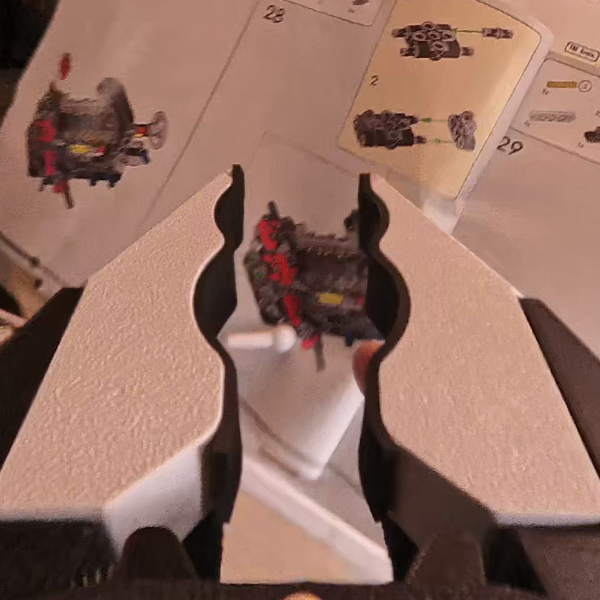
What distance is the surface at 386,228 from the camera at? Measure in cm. 11.0 cm
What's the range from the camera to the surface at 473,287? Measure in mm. 95 mm
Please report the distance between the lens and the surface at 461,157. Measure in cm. 20.4 cm
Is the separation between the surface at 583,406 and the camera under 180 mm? yes
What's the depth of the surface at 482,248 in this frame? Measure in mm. 215 mm
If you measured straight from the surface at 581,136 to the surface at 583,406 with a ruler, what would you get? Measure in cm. 16.5 cm
